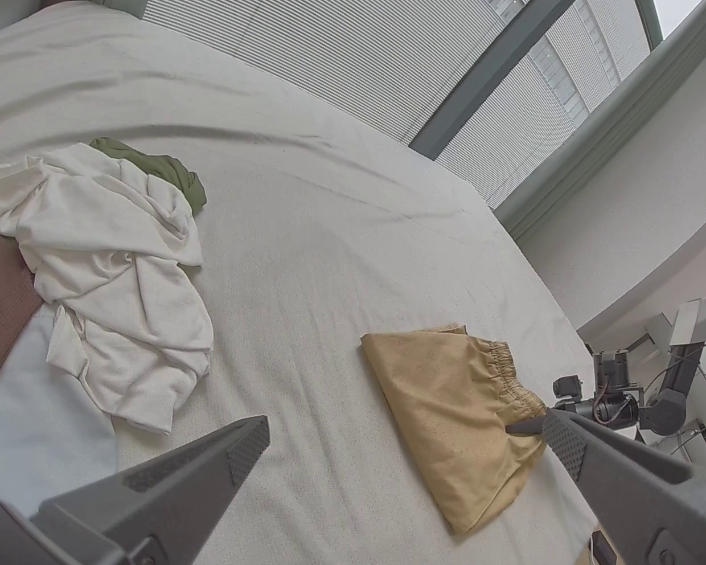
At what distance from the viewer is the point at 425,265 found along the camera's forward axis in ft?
1.95

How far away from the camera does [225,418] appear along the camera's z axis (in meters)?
0.24

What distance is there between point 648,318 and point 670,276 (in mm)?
380

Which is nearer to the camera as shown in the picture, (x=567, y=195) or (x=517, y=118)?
(x=517, y=118)

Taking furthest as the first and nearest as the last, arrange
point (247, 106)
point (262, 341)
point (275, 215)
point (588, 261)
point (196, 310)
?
point (588, 261) → point (247, 106) → point (275, 215) → point (262, 341) → point (196, 310)

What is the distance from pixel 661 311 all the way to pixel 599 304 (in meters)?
0.79

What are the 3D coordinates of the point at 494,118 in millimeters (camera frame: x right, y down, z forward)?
(693, -833, 1252)

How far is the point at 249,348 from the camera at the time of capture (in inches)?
11.46

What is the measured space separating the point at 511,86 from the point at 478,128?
0.880 ft

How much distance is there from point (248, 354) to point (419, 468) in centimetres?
22.1

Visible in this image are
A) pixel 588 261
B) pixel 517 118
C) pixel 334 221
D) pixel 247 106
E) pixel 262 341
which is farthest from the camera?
pixel 588 261

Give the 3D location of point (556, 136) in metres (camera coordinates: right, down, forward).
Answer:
(1.181, -0.874, 1.367)

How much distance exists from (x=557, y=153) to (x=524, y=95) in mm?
475

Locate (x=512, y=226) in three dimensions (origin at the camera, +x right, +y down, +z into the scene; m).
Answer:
(1.028, -0.365, 1.715)

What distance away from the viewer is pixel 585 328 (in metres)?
1.64

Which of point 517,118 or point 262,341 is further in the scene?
point 517,118

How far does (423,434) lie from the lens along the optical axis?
296 millimetres

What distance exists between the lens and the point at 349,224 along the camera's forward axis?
1.740 feet

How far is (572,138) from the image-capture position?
1315mm

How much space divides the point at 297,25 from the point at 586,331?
96.13 inches

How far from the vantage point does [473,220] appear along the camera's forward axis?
103.4 centimetres

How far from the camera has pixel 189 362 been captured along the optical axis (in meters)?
0.23

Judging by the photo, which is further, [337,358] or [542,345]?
[542,345]
